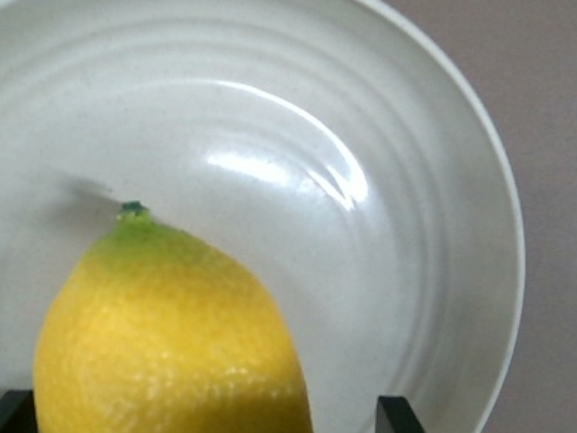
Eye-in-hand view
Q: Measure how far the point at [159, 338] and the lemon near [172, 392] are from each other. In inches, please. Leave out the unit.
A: 0.4
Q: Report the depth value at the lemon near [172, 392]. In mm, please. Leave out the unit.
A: 108
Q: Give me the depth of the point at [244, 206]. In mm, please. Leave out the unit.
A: 164
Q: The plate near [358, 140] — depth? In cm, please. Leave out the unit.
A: 16.9
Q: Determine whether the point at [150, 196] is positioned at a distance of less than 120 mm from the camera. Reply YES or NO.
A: NO
